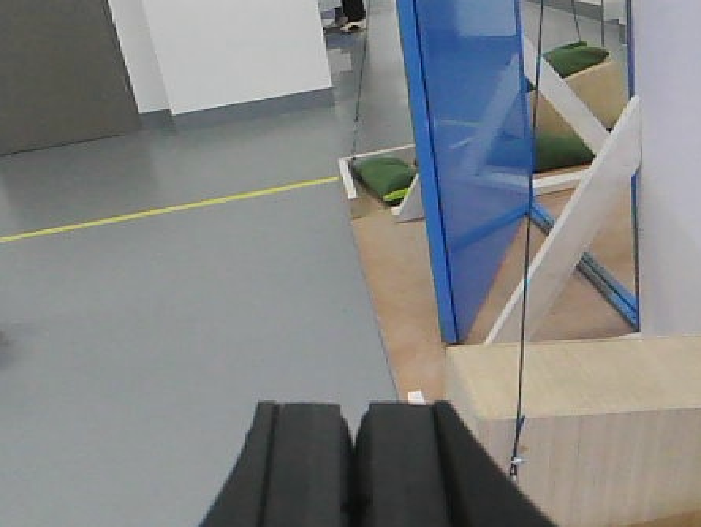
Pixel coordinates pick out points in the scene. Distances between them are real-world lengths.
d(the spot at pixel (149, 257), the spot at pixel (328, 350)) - 1.120 metres
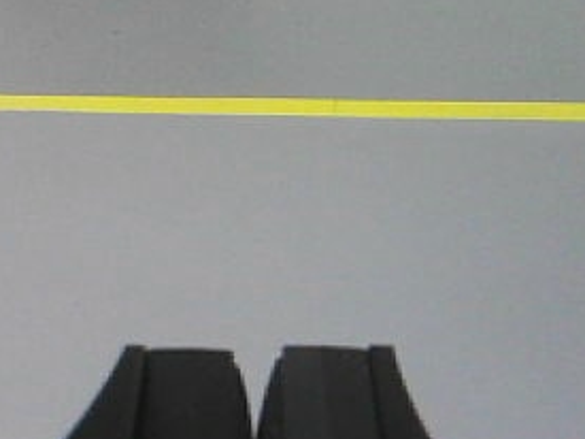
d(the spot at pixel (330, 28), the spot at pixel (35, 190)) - 0.689 metres
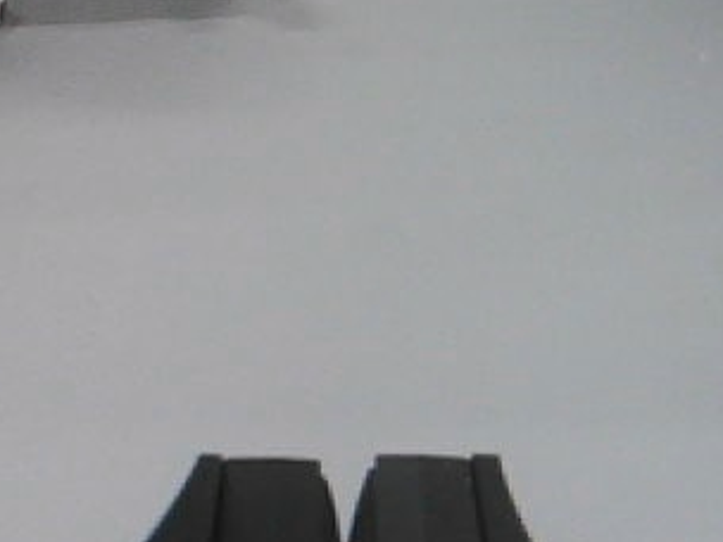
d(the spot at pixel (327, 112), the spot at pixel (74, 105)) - 0.448 metres
